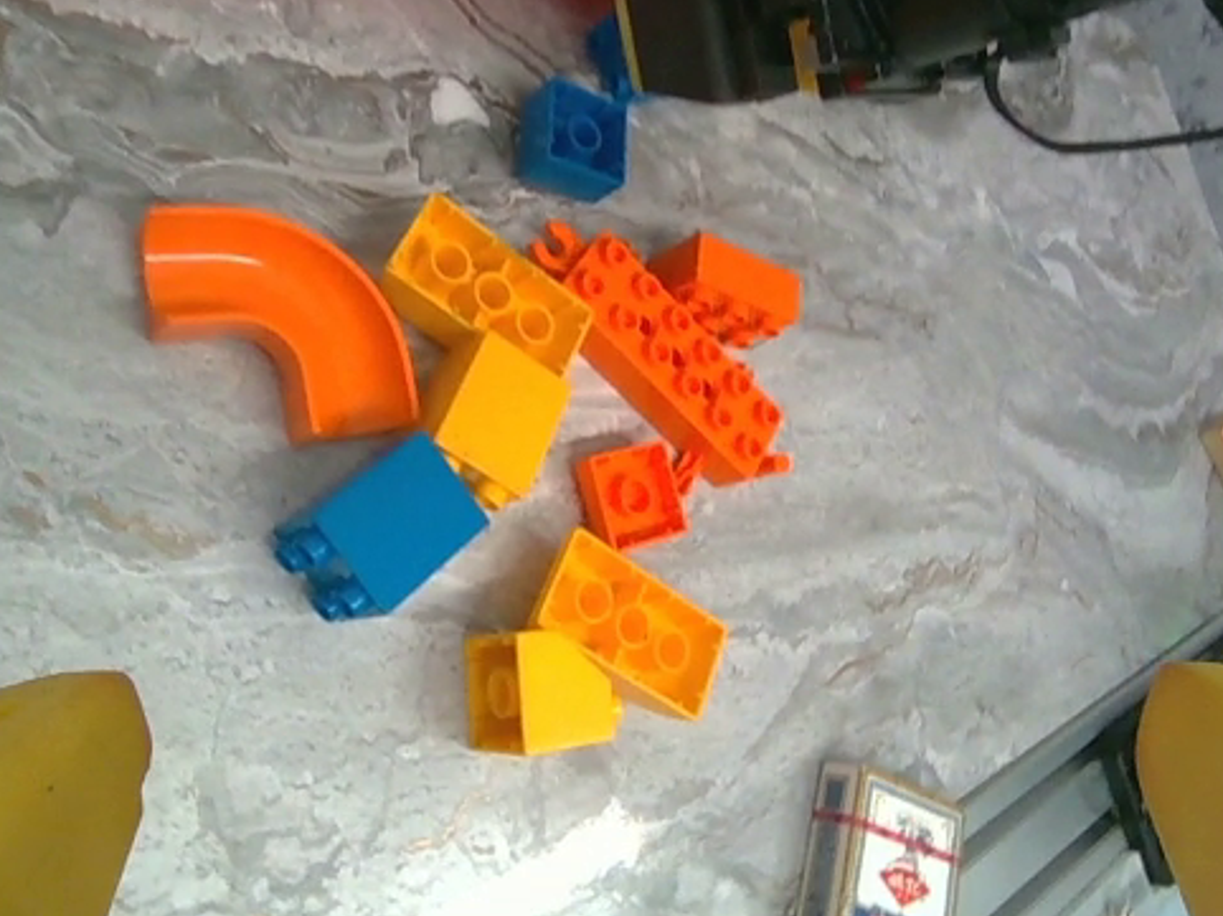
In camera-relative terms, what left/right, up/down and forward/back movement carries the blue block located at (384, 534) to the position of the orange curved brick located at (232, 272)? 1.7 inches left, 2.6 inches up, 0.5 inches forward
Is the width of the blue block located at (384, 534) smaller than 2 inches? yes
